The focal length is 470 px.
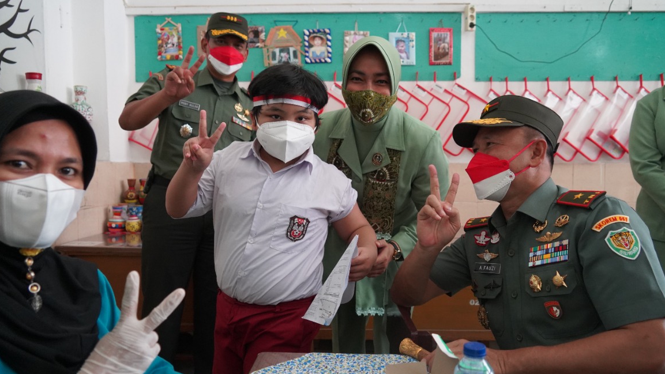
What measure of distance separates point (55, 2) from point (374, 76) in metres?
2.66

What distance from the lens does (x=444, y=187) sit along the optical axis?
80.8 inches

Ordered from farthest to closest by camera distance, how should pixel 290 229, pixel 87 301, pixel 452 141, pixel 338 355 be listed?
pixel 452 141 → pixel 290 229 → pixel 338 355 → pixel 87 301

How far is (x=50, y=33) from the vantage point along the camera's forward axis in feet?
10.8

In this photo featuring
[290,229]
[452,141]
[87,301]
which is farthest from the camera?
[452,141]

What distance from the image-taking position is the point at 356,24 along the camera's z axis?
3823 millimetres

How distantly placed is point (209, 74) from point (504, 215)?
5.78ft

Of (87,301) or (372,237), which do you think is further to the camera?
(372,237)

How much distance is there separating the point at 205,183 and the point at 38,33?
227 cm

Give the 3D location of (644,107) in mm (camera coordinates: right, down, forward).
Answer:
(1762, -449, 2620)

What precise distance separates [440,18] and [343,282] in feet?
9.82

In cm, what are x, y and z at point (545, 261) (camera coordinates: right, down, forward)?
(64, 22, 140)

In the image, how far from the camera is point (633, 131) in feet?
8.65

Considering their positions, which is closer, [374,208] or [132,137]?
[374,208]

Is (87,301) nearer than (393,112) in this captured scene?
Yes

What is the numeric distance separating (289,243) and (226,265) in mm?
234

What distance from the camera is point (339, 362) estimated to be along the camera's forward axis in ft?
4.34

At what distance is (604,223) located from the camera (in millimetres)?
1304

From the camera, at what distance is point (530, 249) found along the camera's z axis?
146 cm

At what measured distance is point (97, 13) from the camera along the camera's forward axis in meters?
3.58

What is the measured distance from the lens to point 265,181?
1681mm

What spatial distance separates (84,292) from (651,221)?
8.89ft

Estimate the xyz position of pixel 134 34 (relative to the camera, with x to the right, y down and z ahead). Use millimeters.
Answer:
(-1636, -1264, 3910)
